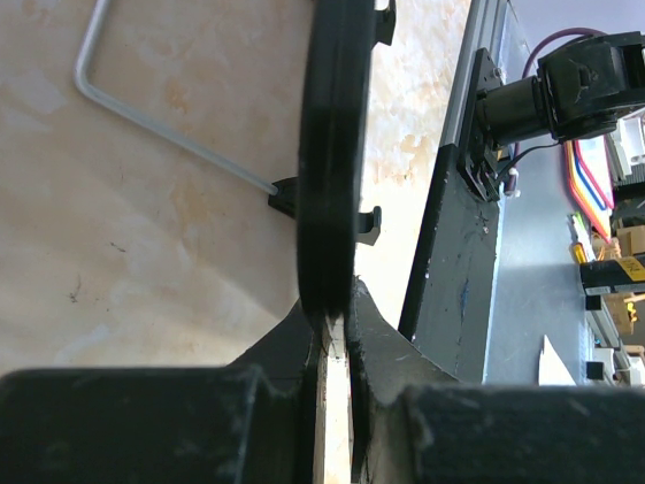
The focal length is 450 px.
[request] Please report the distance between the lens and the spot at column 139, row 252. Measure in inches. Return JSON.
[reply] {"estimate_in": 7.0}
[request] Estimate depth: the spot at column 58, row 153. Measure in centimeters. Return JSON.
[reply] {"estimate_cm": 15.8}
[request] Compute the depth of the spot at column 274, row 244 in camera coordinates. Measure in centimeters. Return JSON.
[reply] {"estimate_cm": 23.4}
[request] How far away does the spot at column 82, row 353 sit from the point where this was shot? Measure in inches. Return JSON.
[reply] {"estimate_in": 6.2}
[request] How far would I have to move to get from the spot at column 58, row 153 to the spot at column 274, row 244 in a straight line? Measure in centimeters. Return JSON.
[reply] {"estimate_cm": 10.7}
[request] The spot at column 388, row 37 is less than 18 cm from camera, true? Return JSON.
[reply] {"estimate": false}
